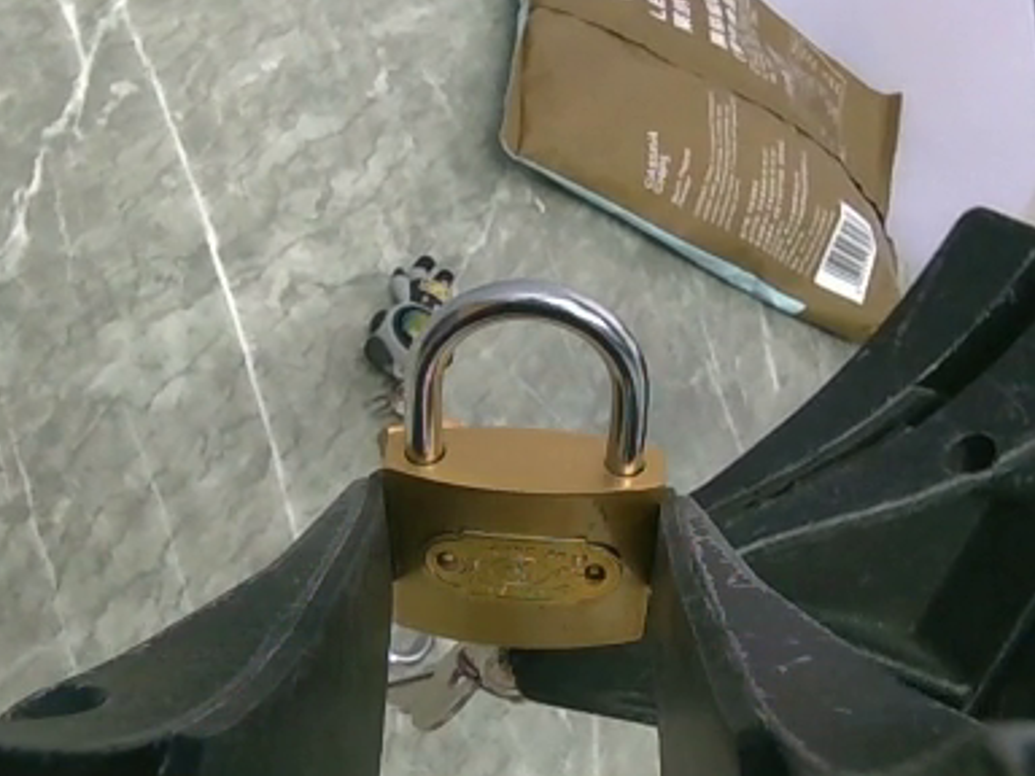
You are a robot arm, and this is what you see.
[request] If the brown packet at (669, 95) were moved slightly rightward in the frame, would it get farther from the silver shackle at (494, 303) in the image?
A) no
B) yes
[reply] B
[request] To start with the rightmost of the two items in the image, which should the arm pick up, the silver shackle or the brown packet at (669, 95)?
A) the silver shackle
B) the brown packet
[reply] B
